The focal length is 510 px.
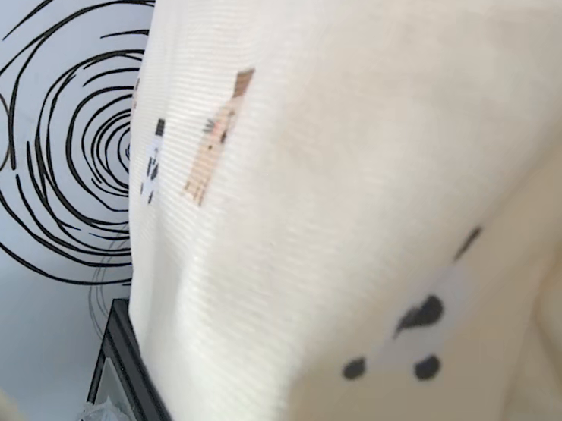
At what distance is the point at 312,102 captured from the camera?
8.0cm

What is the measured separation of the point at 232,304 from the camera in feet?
0.275

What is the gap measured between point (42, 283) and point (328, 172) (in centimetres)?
56.5

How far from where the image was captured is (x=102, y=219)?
22.57 inches

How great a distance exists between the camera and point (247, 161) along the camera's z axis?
8.5cm

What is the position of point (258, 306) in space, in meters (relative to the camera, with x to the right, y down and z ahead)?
(-0.004, 0.015, 0.082)

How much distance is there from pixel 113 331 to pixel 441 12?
605 mm

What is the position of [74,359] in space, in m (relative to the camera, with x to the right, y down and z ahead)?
(-0.257, 0.173, 0.621)

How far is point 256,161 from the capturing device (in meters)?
0.084

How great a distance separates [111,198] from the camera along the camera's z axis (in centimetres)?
56.9

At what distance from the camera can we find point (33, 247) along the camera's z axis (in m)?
0.546

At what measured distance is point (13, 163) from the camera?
506 mm

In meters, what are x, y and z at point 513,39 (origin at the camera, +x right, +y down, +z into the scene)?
(0.031, -0.021, 0.070)

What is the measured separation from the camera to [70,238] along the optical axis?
0.562 metres
